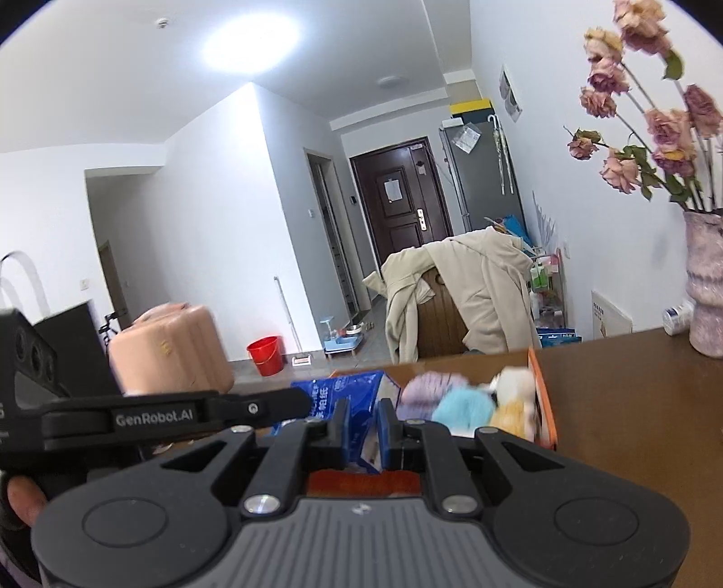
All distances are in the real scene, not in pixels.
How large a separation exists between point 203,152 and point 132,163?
31.72 inches

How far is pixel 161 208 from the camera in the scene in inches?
121.48

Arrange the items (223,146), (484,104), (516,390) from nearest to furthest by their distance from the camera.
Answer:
(516,390) < (484,104) < (223,146)

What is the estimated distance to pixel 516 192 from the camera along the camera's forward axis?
2.537 m

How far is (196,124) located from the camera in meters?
2.641

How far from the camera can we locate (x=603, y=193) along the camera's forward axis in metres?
0.883

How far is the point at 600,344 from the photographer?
1.715ft

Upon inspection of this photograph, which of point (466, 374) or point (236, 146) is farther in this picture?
point (236, 146)

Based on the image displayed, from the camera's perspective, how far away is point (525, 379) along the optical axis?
39.5cm

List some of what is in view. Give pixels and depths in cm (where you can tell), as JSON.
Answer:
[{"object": "tissue pack", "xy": [357, 398]}, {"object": "box", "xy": [545, 407], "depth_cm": 31.2}, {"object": "chair", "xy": [439, 320], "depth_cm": 113.7}, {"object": "door", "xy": [402, 199], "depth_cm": 450.8}, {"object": "bench", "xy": [633, 394], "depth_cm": 36.2}, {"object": "vase", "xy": [705, 281]}]

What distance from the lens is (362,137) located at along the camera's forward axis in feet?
14.045

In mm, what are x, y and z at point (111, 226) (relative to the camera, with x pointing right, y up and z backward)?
(-3359, 1338, -3409)

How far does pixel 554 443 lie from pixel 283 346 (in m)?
3.065

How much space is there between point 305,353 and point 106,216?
3.426m

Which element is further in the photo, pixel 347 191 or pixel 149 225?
pixel 347 191

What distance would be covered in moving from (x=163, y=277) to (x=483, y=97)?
4001mm

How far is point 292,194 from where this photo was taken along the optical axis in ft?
9.608

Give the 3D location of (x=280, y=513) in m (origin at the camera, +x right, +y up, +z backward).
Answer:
(-0.016, -0.035, -0.055)
